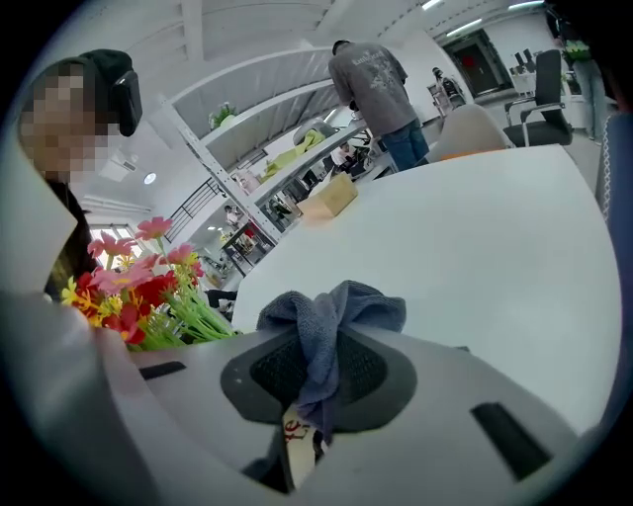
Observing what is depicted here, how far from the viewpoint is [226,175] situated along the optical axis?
656 mm

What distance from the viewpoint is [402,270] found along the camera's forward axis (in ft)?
0.511

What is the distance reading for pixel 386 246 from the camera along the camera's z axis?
20.1 centimetres

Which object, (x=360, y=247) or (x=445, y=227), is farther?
(x=360, y=247)

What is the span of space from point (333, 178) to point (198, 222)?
7.613 m

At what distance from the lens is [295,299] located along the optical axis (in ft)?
0.309

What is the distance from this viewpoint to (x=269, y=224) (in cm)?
79.4

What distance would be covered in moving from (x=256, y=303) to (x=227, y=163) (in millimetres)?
1281

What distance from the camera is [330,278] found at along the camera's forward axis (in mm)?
232

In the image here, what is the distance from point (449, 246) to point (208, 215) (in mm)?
7719

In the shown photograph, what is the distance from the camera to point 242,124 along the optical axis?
2.220 feet

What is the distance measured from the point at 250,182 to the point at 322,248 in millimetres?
694

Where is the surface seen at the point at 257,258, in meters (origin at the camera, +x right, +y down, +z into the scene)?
(-1.484, 0.215, 3.312)

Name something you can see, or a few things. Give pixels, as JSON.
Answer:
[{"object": "grey-blue cloth", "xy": [331, 314]}]

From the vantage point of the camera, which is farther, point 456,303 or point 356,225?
point 356,225

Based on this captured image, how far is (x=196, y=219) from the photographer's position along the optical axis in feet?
17.981

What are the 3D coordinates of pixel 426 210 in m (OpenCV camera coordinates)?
(0.158, -0.059, 0.194)

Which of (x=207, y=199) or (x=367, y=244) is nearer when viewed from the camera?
(x=367, y=244)
